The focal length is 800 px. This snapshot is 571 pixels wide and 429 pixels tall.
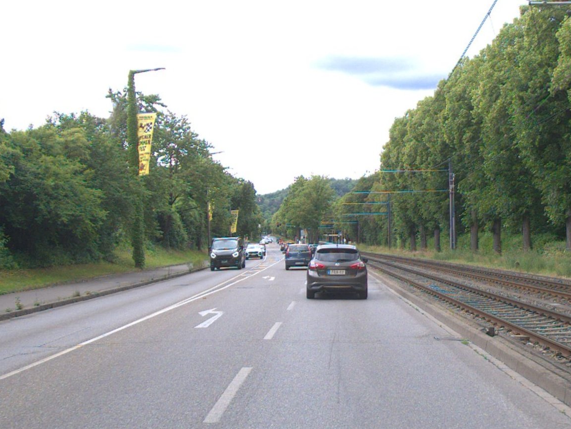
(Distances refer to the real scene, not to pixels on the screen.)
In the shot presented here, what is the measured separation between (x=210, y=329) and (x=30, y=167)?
66.2 ft

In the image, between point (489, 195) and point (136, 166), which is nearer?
point (136, 166)

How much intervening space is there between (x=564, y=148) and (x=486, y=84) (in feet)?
31.4

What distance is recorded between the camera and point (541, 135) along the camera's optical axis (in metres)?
40.9

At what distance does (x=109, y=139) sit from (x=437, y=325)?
29.5m

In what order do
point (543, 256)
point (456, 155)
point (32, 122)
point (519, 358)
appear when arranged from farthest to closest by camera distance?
point (456, 155), point (543, 256), point (32, 122), point (519, 358)

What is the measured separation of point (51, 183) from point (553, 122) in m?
26.9

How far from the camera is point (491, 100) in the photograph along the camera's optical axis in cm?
4992

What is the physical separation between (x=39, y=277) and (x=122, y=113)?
1887 centimetres

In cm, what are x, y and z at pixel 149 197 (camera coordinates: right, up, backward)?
(-712, 87, -4301)

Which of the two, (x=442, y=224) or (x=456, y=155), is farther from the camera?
(x=442, y=224)

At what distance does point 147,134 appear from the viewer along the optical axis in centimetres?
4682

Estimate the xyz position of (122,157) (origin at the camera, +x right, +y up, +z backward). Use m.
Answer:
(-8.11, 2.71, -41.08)

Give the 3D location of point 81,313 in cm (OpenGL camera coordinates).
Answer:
(-506, -235, -2042)

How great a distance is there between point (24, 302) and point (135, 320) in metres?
6.85

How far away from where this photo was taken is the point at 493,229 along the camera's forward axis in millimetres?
58006

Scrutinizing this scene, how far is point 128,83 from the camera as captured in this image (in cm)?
4712

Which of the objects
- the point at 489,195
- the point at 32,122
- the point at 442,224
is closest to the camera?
the point at 32,122

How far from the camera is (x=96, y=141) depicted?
40030 millimetres

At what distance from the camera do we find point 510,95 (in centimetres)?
4236

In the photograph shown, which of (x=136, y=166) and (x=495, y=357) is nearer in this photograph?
(x=495, y=357)

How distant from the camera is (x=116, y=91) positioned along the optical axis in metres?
47.7

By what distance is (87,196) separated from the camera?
3437cm
